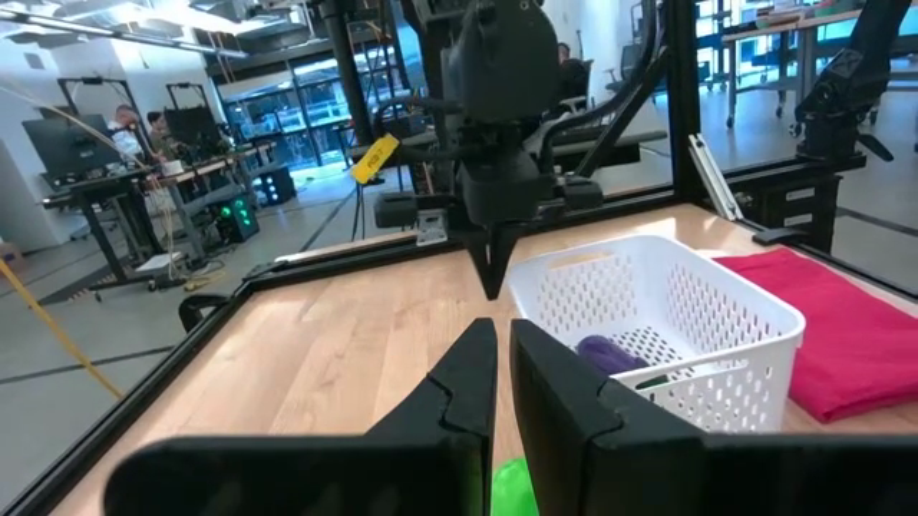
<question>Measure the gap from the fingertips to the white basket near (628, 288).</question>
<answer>14 in away.</answer>
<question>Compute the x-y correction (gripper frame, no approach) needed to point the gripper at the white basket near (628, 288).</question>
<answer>Move the gripper 6 in to the right and 4 in down.</answer>
